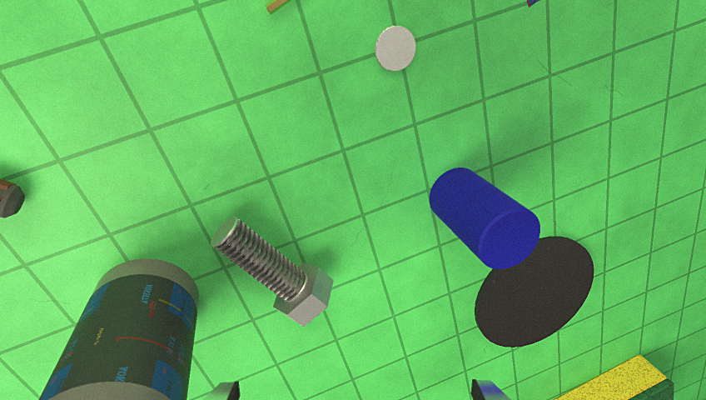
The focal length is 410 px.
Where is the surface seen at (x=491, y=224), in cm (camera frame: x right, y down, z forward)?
(6.7, 1.2, 19.5)

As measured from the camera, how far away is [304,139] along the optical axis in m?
0.22

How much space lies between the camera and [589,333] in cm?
35.3

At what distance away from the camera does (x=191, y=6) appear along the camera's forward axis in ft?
0.58

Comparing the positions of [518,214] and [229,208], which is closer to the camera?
[518,214]

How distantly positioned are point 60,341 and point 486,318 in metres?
0.28

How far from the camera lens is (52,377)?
0.16 m

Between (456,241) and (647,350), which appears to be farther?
(647,350)

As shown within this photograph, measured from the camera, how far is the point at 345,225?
9.62 inches

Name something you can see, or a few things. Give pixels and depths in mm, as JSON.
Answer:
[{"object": "coaster", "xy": [534, 293], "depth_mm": 308}, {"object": "cylinder", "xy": [484, 218], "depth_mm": 199}, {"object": "bolt", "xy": [275, 272], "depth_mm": 218}, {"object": "coin", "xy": [395, 47], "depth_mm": 206}]

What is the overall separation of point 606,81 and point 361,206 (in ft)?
0.56

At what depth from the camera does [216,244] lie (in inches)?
7.97

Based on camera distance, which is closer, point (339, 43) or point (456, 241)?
point (339, 43)

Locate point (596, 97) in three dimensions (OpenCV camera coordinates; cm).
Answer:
(15.2, -6.4, 25.3)

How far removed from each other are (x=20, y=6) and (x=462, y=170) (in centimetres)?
22.3

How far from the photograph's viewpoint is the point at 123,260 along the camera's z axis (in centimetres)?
21.8

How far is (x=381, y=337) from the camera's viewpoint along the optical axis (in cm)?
29.1

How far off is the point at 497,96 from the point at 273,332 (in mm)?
202
